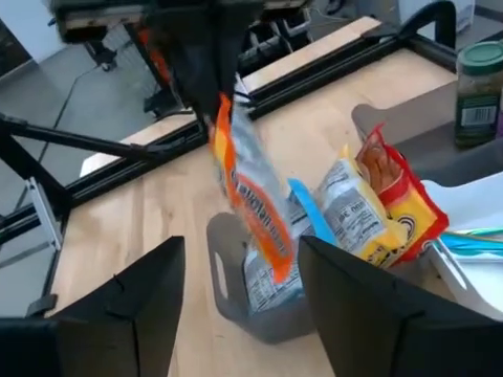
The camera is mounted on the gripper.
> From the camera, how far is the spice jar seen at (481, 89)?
0.346 m
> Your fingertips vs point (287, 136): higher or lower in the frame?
lower
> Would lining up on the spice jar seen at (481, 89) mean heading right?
yes
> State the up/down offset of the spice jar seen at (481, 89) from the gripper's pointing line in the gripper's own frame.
up by 0.032 m
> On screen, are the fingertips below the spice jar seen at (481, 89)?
yes
